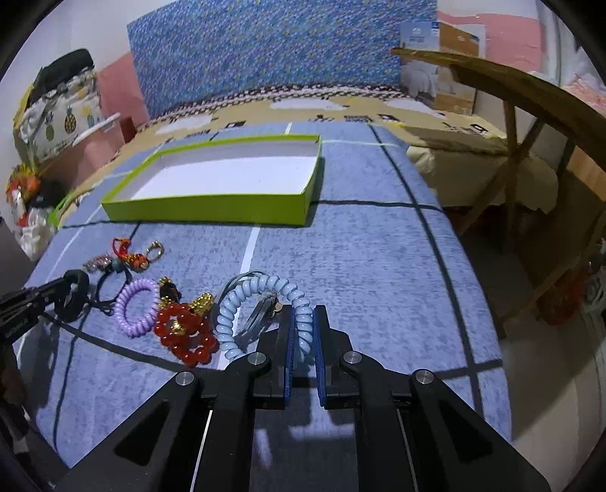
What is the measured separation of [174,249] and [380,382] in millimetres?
202

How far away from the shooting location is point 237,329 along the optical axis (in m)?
0.140

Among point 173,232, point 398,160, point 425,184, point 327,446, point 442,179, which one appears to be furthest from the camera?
point 442,179

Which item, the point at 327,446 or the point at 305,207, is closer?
the point at 327,446

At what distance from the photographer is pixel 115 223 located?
24.1 cm

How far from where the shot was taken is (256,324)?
13.5 cm

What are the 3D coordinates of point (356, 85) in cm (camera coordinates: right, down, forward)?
(34.1, -104.4, 114.1)

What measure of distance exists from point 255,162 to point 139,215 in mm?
171

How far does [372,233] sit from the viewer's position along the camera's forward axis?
0.636 ft

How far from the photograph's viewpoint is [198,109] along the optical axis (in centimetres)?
102.4

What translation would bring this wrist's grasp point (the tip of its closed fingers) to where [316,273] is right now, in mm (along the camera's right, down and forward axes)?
(9, -22, 40)

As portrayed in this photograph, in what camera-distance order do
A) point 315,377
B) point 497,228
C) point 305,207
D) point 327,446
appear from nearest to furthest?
1. point 327,446
2. point 315,377
3. point 305,207
4. point 497,228

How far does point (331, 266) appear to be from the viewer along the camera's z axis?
173mm

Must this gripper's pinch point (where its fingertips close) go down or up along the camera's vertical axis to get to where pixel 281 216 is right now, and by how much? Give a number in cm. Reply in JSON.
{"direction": "up", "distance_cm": 6.9}

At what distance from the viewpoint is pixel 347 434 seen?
0.094 meters

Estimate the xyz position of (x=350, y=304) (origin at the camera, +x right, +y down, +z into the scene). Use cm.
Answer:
(3.2, 3.3, 15.0)

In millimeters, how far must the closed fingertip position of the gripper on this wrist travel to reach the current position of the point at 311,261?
57

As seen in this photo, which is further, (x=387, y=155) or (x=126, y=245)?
(x=387, y=155)

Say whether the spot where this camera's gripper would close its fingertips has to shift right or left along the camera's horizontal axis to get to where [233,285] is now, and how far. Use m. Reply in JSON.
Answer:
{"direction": "left", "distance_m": 0.051}

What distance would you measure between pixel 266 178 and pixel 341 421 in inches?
9.99

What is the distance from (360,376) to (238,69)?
1555 mm

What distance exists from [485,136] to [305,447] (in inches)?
40.85

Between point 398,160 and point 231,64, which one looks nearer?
point 398,160

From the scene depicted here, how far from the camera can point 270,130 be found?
0.397 meters

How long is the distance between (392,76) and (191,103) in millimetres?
1295

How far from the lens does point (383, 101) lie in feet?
2.988

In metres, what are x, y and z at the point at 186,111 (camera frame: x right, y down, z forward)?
(-0.666, -0.831, 1.048)
